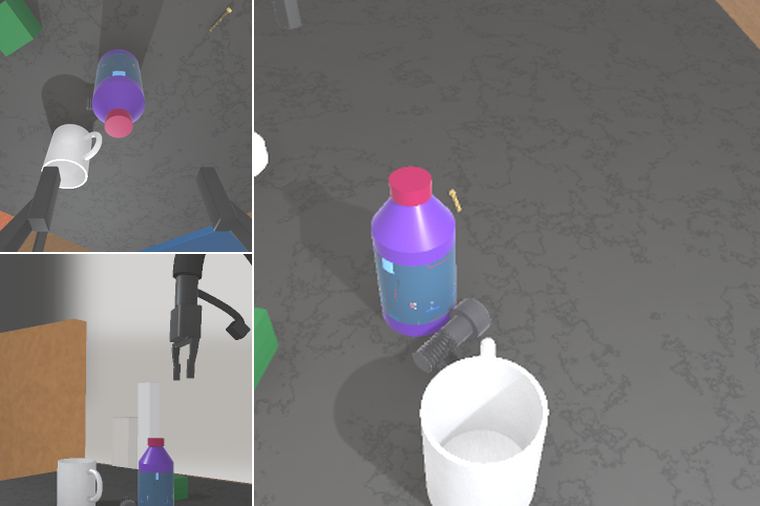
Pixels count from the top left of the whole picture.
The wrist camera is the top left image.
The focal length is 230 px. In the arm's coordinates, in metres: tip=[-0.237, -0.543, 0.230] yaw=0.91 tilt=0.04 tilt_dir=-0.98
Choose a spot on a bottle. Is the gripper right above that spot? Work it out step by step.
Bottle: at (118, 92)
Where the gripper would land: (122, 36)
Offset right in the picture ≈ -0.005 m
Offset up in the picture ≈ -0.026 m
Picture right, in the arm's axes = (cos(yaw), sin(yaw)) = (cos(0.91), sin(0.91)) = (0.614, 0.790)
Picture up, in the arm's axes = (-sin(yaw), cos(yaw)) = (-0.790, 0.614)
Move = offset right × picture right + offset up × picture up = -0.005 × (0.614, 0.790) + (-0.026) × (-0.790, 0.614) = (0.017, -0.020) m
Goal = tip + move = (-0.237, -0.543) + (0.017, -0.020) = (-0.220, -0.563) m
Length of the move = √(0.017² + (-0.020)²) = 0.026 m
Lined up (within 0.02 m)? 0.026 ≥ 0.02, so no
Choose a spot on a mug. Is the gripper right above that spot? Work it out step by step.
Mug: at (73, 150)
Where the gripper would land: (122, 36)
Offset right in the picture ≈ -0.074 m
Offset up in the picture ≈ -0.155 m
Picture right, in the arm's axes = (cos(yaw), sin(yaw)) = (cos(0.91), sin(0.91)) = (0.614, 0.790)
Picture up, in the arm's axes = (-sin(yaw), cos(yaw)) = (-0.790, 0.614)
Move = offset right × picture right + offset up × picture up = -0.074 × (0.614, 0.790) + (-0.155) × (-0.790, 0.614) = (0.077, -0.154) m
Goal = tip + move = (-0.237, -0.543) + (0.077, -0.154) = (-0.160, -0.697) m
Length of the move = √(0.077² + (-0.154)²) = 0.172 m
Lined up (within 0.02 m)? 0.172 ≥ 0.02, so no
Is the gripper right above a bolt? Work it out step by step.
Bolt: at (220, 19)
Where the gripper would land: (122, 36)
Offset right in the picture ≈ 0.124 m
Offset up in the picture ≈ 0.024 m
Picture right, in the arm's axes = (cos(yaw), sin(yaw)) = (cos(0.91), sin(0.91)) = (0.614, 0.790)
Picture up, in the arm's axes = (-sin(yaw), cos(yaw)) = (-0.790, 0.614)
Move = offset right × picture right + offset up × picture up = 0.124 × (0.614, 0.790) + 0.024 × (-0.790, 0.614) = (0.057, 0.113) m
Goal = tip + move = (-0.237, -0.543) + (0.057, 0.113) = (-0.180, -0.430) m
Length of the move = √(0.057² + 0.113²) = 0.127 m
Lined up (within 0.02 m)? 0.127 ≥ 0.02, so no
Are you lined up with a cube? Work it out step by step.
Cube: at (10, 24)
Where the gripper would land: (122, 36)
Offset right in the picture ≈ -0.130 m
Offset up in the picture ≈ 0.023 m
Picture right, in the arm's axes = (cos(yaw), sin(yaw)) = (cos(0.91), sin(0.91)) = (0.614, 0.790)
Picture up, in the arm's axes = (-sin(yaw), cos(yaw)) = (-0.790, 0.614)
Move = offset right × picture right + offset up × picture up = -0.130 × (0.614, 0.790) + 0.023 × (-0.790, 0.614) = (-0.098, -0.089) m
Goal = tip + move = (-0.237, -0.543) + (-0.098, -0.089) = (-0.335, -0.632) m
Length of the move = √((-0.098)² + (-0.089)²) = 0.132 m
Lined up (within 0.02 m)? 0.132 ≥ 0.02, so no
